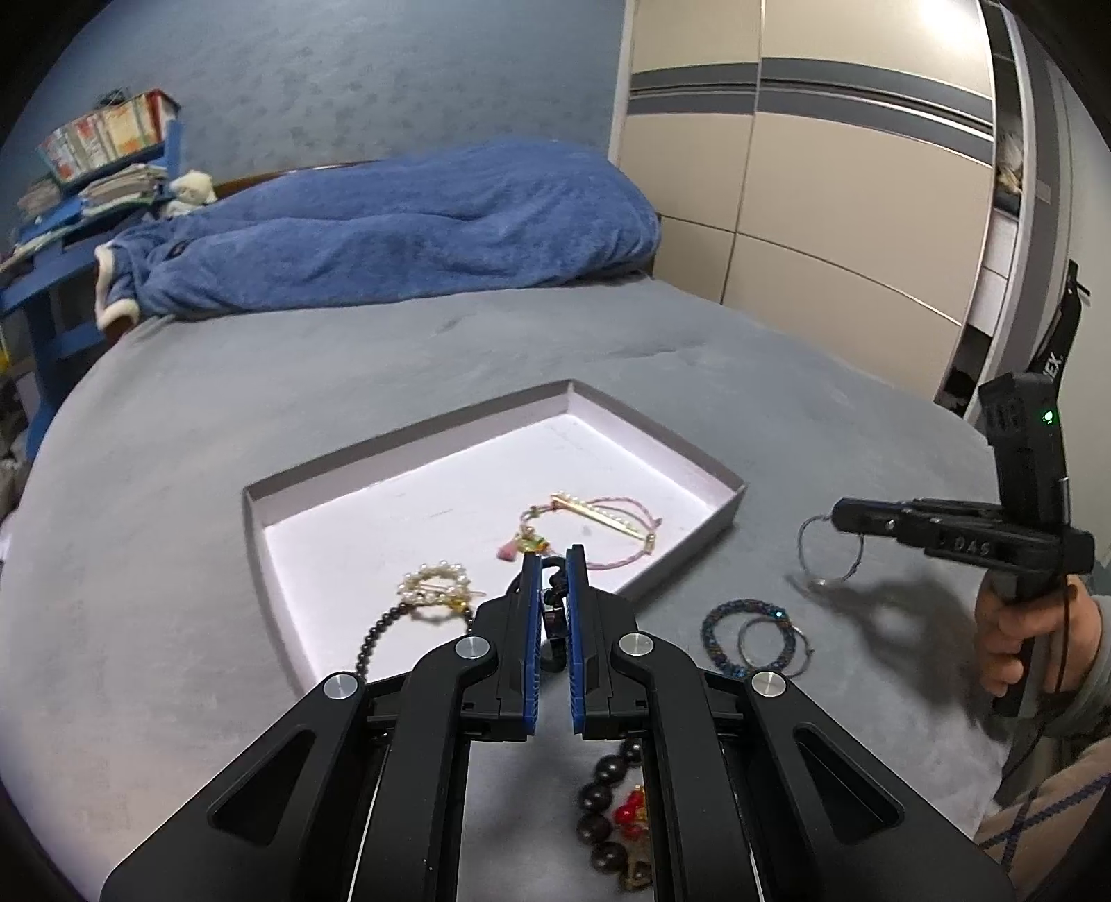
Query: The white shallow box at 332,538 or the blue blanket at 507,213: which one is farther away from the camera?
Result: the blue blanket
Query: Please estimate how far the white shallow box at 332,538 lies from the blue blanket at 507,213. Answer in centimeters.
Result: 93.6 cm
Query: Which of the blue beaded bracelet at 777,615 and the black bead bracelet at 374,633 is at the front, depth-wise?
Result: the black bead bracelet
